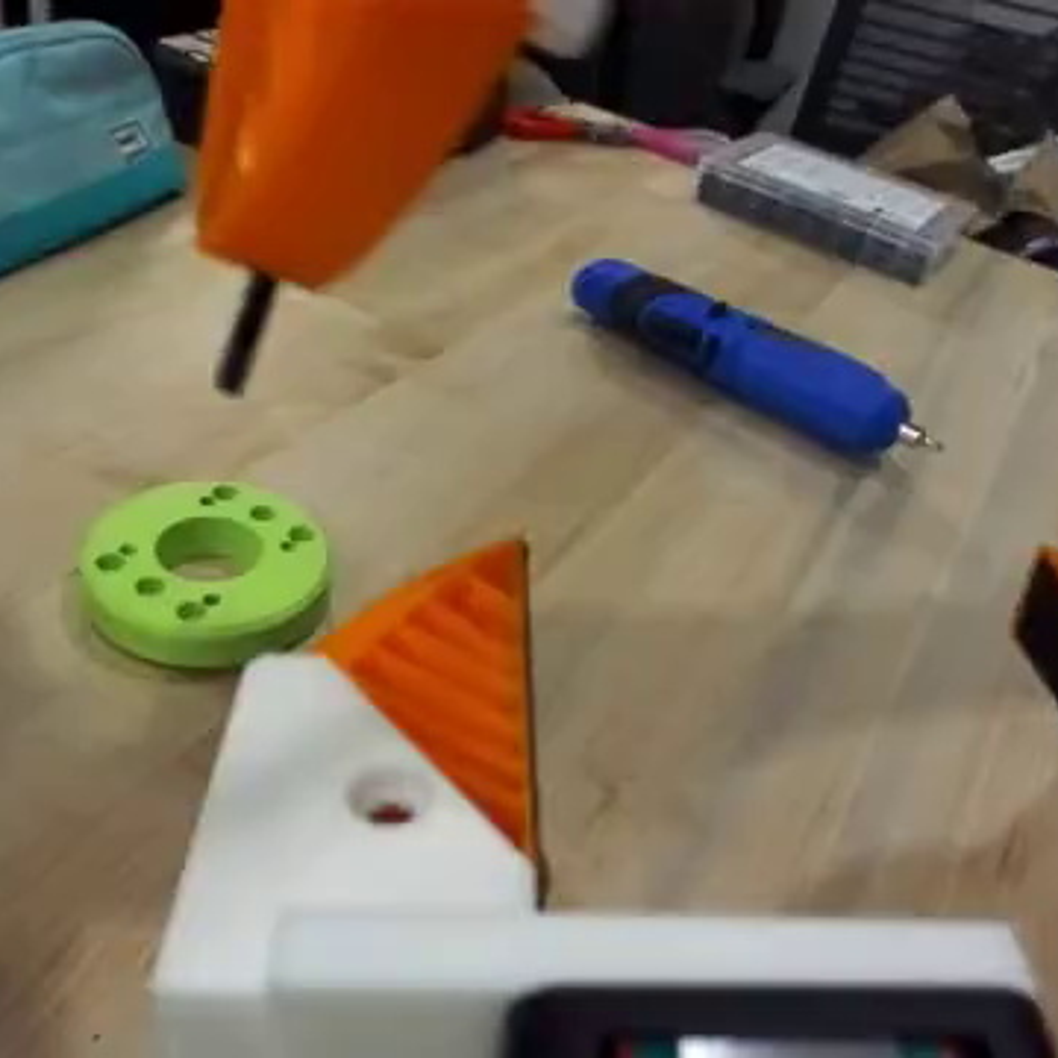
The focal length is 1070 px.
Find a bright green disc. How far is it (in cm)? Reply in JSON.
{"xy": [207, 553], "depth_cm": 41.2}
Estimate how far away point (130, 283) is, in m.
0.579
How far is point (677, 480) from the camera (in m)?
0.520
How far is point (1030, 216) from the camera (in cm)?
146.8
